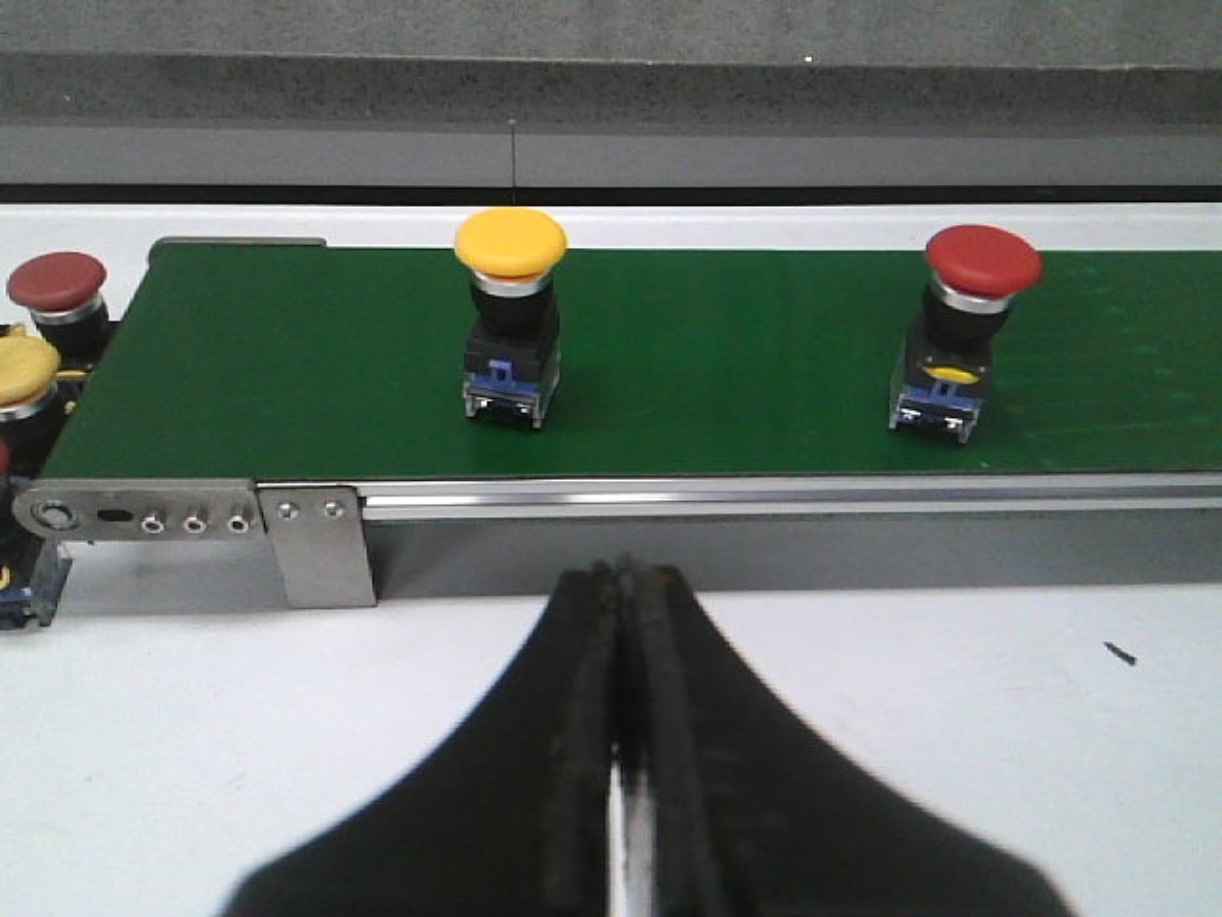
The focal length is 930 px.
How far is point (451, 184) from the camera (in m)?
0.60
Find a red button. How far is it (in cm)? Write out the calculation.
Location: (986, 262)
Opposite edges: (928, 261), (1041, 261)
Span in the image = 1041 - 928 = 113 px
Actual span ≈ 3.7 cm
Depth = focal length · actual span / span in the image = 930 · 3.7 / 113 = 30.5 cm
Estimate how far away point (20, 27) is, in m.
0.53
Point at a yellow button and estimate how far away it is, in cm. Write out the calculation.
Location: (506, 243)
Opposite edges: (455, 242), (566, 242)
Span in the image = 566 - 455 = 111 px
Actual span ≈ 3.7 cm
Depth = focal length · actual span / span in the image = 930 · 3.7 / 111 = 31.0 cm
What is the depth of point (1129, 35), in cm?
61.4
